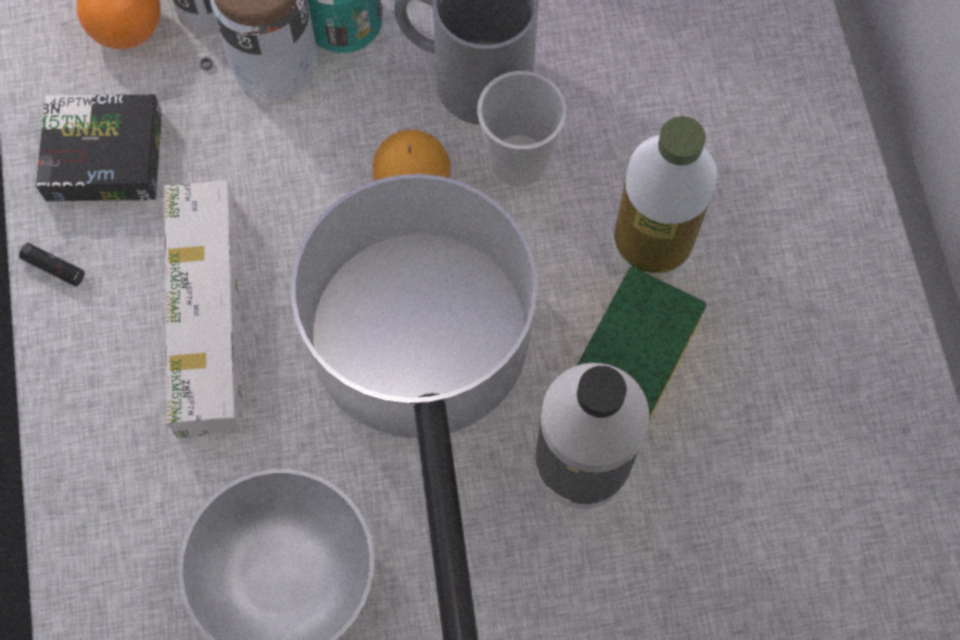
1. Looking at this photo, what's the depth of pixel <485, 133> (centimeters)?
103.7 centimetres
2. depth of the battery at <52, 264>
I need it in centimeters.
106.7 centimetres
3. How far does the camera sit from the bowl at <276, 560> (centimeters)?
99.7 centimetres
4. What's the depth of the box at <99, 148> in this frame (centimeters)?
108.6 centimetres
